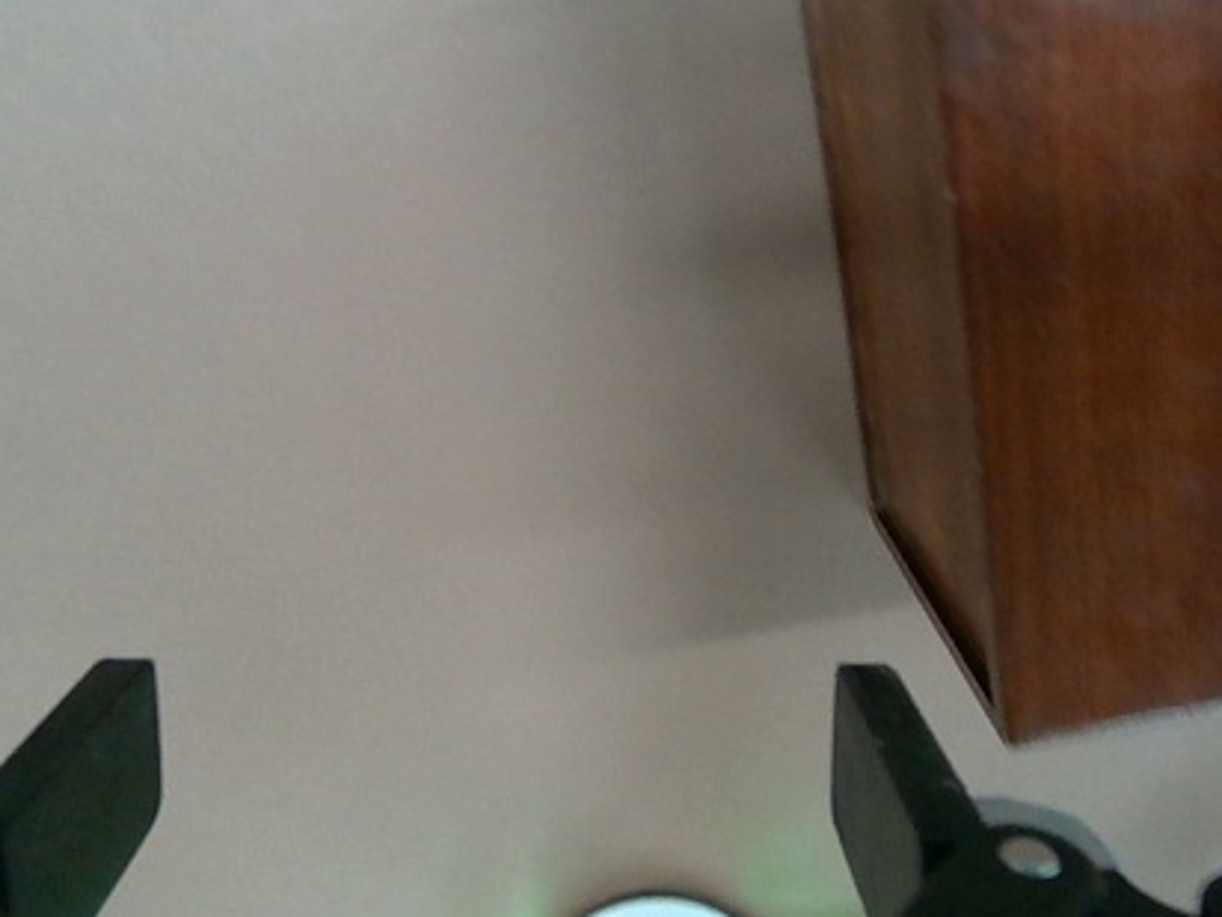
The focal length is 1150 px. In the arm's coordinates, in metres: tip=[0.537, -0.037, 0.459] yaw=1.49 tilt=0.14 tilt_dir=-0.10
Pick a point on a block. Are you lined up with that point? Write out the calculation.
Block: at (1161, 78)
Where the gripper would land: (549, 215)
Gap right in the image: about 0.215 m
Gap up in the image: about 0.078 m
Image right, in the arm's axes = (cos(yaw), sin(yaw)) = (cos(1.49), sin(1.49)) = (0.081, 0.997)
Image up, in the arm's axes = (-sin(yaw), cos(yaw)) = (-0.997, 0.081)
Move = gap right * image right + gap up * image up = 0.215 * (0.081, 0.997) + 0.078 * (-0.997, 0.081) = (-0.060, 0.221) m
Target = tip + move = (0.537, -0.037) + (-0.060, 0.221) = (0.477, 0.184) m
Length of the move = sqrt((-0.060)^2 + 0.221^2) = 0.229 m
Lined up (within 0.02 m)? 0.229 >= 0.02, so no
